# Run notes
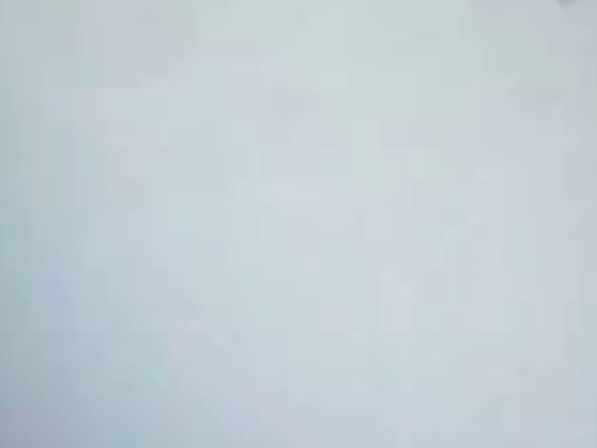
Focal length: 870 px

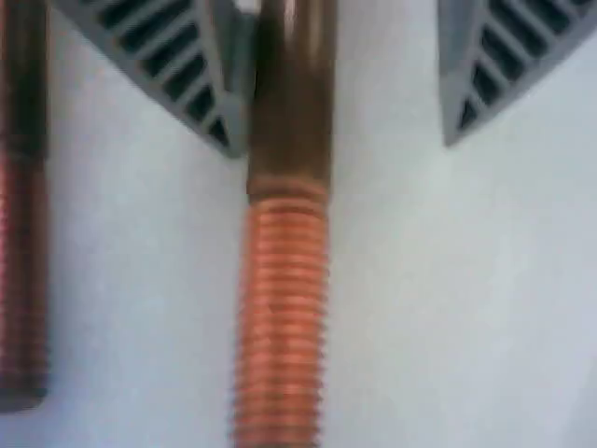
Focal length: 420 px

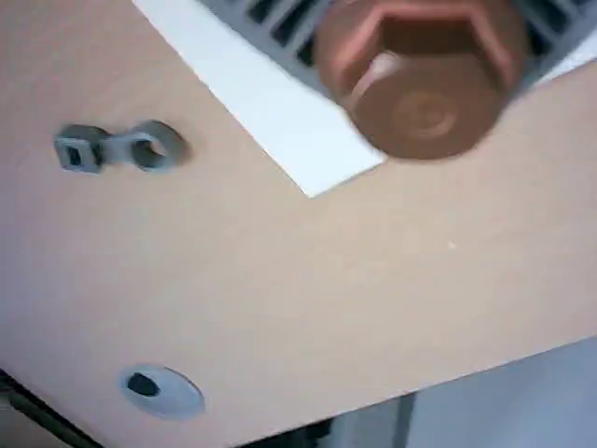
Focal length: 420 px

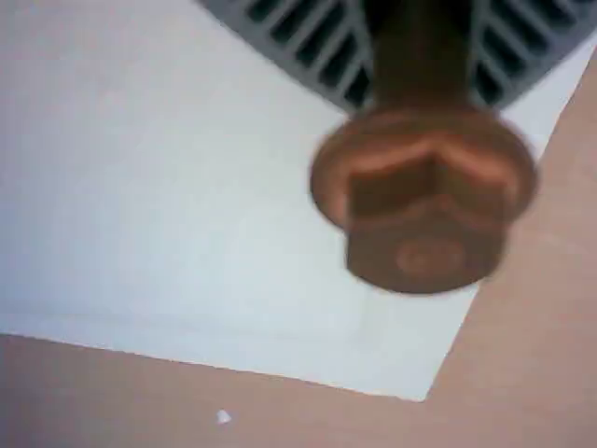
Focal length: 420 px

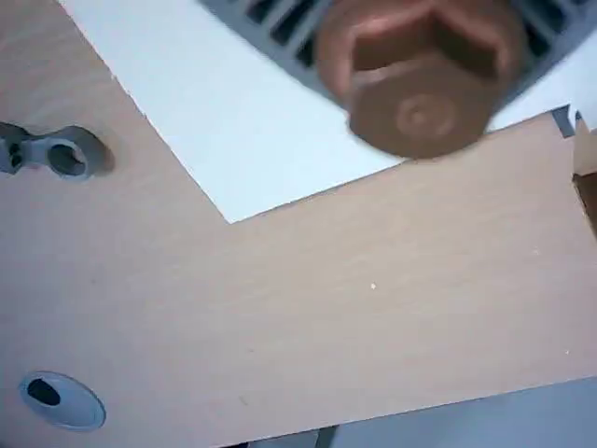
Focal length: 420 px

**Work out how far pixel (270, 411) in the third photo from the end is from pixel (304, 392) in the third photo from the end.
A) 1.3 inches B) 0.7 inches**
A

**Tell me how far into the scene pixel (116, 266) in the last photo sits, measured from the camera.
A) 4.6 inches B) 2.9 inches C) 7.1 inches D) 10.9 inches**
D

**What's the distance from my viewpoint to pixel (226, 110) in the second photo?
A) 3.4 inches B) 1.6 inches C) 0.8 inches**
A

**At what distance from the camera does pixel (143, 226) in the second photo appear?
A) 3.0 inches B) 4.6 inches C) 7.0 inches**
B

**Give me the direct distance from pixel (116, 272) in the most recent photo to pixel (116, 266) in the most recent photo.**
0.2 inches.

